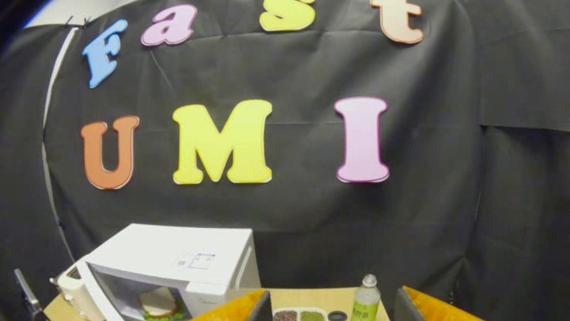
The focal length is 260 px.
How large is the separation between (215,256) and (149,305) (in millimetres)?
279

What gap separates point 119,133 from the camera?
77.4cm

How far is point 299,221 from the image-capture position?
0.79m

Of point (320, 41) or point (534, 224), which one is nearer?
point (534, 224)

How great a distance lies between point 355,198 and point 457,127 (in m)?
0.47

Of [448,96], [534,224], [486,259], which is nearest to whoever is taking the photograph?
[534,224]

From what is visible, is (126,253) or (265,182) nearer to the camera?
(126,253)

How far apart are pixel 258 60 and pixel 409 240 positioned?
0.88m

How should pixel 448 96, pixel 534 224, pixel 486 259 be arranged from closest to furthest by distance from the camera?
1. pixel 534 224
2. pixel 486 259
3. pixel 448 96

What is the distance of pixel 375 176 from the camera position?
752mm

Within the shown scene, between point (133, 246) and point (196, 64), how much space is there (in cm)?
68.9

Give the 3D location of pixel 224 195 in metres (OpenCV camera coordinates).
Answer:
(-0.205, 0.125, 0.809)

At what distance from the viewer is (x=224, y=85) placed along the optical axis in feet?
2.63

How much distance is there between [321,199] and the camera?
775mm

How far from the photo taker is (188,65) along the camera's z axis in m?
0.80

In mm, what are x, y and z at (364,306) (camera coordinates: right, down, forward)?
(164, 355, 427)

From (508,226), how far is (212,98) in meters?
1.07

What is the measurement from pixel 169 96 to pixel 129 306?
2.530 feet

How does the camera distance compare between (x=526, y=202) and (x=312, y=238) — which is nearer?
(x=526, y=202)

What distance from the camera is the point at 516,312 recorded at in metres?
0.34

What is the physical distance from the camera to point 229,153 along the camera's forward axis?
2.659ft

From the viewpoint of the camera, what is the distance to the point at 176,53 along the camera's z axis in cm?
79.1

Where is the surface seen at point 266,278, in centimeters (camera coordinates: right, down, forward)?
(-8.1, 47.6, 80.0)
